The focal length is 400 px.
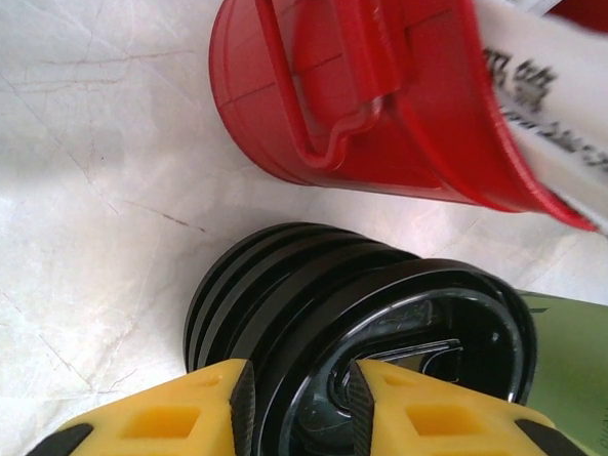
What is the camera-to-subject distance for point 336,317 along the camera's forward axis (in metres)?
0.098

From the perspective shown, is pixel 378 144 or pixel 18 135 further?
pixel 18 135

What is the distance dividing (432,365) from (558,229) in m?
0.191

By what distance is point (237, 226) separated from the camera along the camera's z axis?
162 millimetres

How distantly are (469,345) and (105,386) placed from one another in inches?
5.13

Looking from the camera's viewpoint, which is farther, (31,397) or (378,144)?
(31,397)

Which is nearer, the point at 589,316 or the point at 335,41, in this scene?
the point at 335,41

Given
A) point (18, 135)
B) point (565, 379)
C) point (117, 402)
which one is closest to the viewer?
point (117, 402)

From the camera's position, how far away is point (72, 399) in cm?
14.1

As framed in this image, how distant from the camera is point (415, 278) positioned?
10.7 centimetres

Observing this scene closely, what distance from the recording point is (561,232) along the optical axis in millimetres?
277

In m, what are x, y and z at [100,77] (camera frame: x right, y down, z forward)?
(-0.067, -0.050, 0.131)

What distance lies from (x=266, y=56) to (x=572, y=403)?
0.578 ft

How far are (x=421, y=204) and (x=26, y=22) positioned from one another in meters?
0.178

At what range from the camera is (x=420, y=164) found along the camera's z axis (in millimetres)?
82

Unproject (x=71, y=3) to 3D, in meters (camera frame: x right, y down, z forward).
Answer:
(-0.073, -0.071, 0.124)

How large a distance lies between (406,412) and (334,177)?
2.78 inches

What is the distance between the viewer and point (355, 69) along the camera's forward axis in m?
0.068

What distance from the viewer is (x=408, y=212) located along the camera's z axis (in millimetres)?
205

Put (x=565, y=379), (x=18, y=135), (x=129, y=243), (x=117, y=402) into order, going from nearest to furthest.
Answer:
(x=117, y=402) < (x=18, y=135) < (x=129, y=243) < (x=565, y=379)

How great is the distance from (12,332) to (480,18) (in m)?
0.154

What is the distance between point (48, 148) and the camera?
0.127m

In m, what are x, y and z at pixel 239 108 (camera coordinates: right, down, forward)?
(-0.022, -0.040, 0.134)
